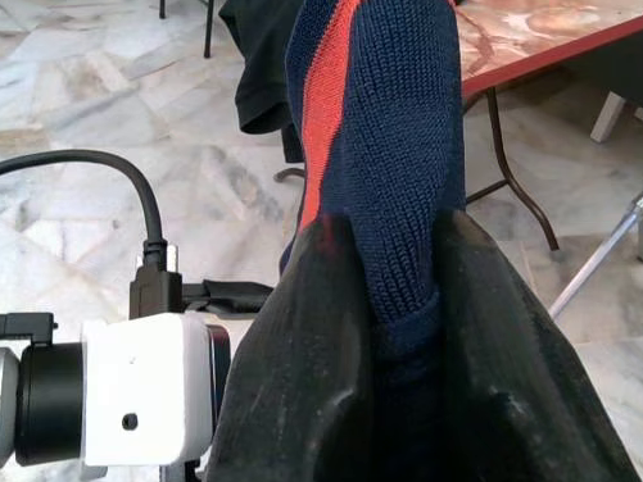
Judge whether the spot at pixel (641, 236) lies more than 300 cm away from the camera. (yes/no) No
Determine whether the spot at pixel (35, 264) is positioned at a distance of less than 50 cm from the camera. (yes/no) No
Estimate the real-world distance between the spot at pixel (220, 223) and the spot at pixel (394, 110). 123.0 cm
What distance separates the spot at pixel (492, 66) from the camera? 49.7 cm
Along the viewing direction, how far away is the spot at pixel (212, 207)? 132.8 cm
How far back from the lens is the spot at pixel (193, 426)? 18.8 cm
